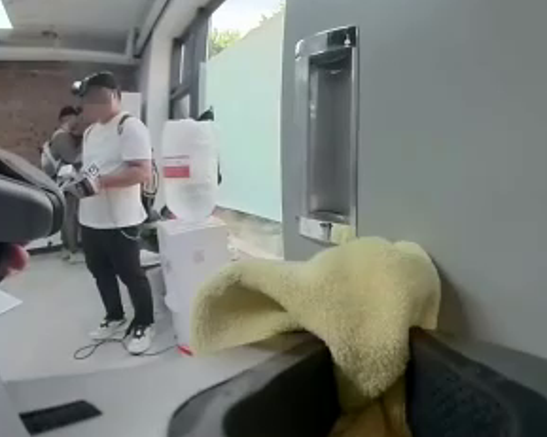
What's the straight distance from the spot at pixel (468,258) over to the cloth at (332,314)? 57 mm
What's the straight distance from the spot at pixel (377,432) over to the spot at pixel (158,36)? 4099 mm
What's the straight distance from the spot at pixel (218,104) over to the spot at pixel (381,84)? 2482 mm
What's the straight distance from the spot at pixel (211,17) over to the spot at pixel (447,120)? 3099 mm
